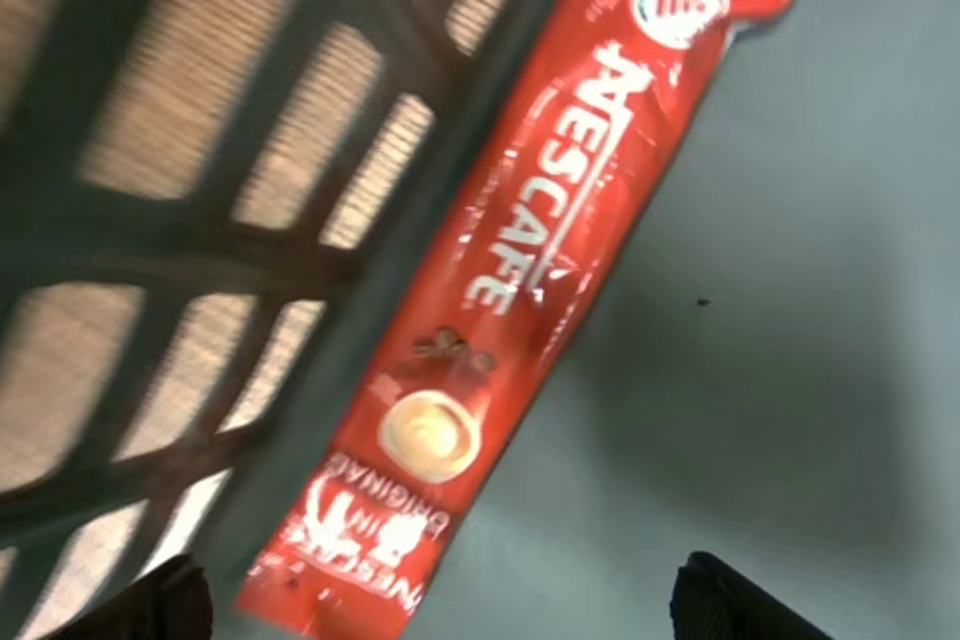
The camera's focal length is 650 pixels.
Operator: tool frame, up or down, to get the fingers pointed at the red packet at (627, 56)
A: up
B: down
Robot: A
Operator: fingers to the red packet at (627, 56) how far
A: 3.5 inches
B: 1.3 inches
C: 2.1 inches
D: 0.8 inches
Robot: A
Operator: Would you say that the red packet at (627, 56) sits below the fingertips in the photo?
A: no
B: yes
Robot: A
